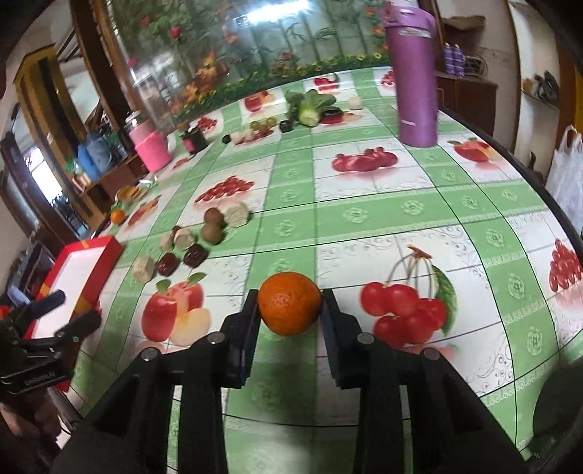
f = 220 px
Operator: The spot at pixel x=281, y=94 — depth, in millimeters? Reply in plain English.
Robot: About 515 mm from the camera.
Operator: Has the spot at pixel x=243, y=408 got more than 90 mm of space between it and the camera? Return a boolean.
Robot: True
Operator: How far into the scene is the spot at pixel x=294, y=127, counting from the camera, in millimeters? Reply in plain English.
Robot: 421 mm, roughly.
